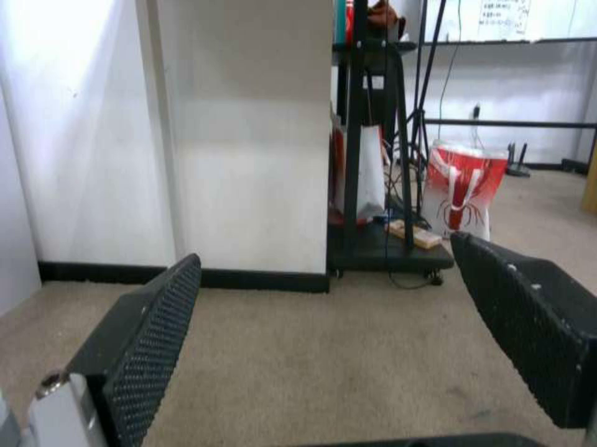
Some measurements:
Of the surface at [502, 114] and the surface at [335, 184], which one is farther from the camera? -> the surface at [502, 114]
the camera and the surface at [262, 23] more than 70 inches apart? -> nope
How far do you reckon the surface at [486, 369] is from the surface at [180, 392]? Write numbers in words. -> twenty-six inches
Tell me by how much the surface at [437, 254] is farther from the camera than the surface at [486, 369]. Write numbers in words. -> twelve inches
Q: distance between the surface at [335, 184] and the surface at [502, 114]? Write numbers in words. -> ninety-six inches
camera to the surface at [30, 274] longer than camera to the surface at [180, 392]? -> yep
